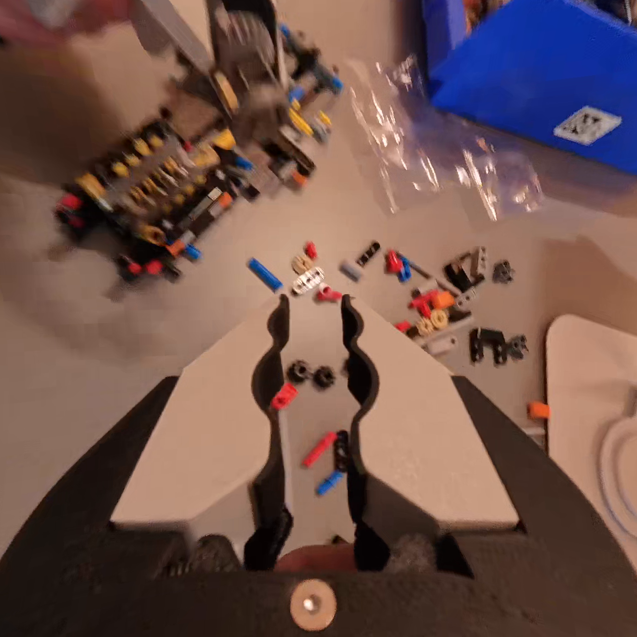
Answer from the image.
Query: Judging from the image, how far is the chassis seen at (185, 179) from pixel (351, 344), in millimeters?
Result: 135 millimeters
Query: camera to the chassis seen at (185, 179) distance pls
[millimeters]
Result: 203 millimeters
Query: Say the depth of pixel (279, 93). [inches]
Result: 4.6 inches
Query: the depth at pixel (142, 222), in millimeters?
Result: 189 millimeters
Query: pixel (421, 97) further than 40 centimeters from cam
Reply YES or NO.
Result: NO
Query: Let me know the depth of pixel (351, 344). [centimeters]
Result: 12.7 centimeters
